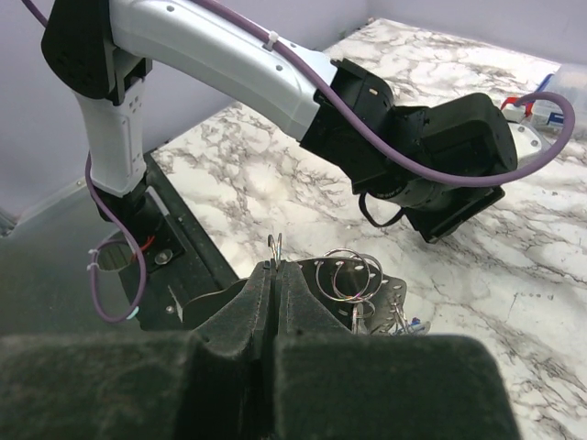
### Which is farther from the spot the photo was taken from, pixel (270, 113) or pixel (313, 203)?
pixel (313, 203)

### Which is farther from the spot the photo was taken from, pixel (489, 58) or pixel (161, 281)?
pixel (489, 58)

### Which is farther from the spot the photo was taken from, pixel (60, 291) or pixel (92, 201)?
pixel (92, 201)

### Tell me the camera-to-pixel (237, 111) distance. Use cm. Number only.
84

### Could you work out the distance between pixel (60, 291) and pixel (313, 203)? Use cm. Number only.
45

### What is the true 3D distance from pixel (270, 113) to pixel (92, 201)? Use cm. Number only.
60

